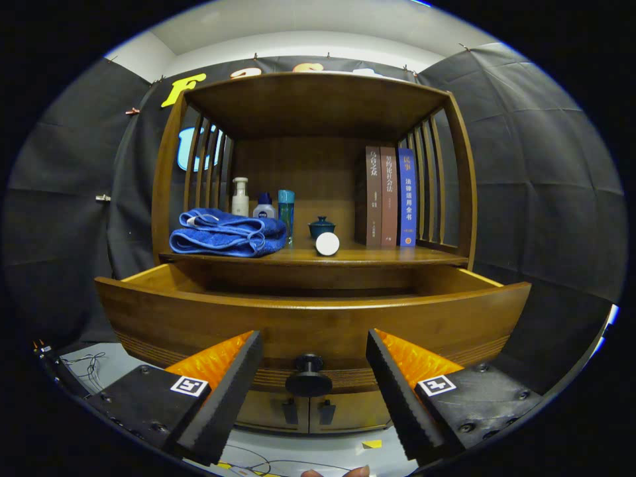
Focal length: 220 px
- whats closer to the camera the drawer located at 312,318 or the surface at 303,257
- I'd say the drawer located at 312,318.
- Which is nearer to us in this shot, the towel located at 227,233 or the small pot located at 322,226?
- The towel is closer.
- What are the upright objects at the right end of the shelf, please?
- Thick books
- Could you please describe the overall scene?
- A wooden cabinet with an open shelf and a pulled-out drawer stands in front of dark hanging fabric. The shelf holds folded cloth, some bottles, a small lidded container, a white round object and a few books. Two dark gripper fingers with orange inner parts reach in from the bottom of the view.
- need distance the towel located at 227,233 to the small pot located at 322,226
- Looks like 25.6 cm.
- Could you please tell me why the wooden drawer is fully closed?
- The drawer is actually pulled open, not closed.
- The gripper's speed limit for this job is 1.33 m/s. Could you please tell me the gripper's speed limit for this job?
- 1.33 m/s
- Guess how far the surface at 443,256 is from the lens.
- Its depth is about 31.9 cm.
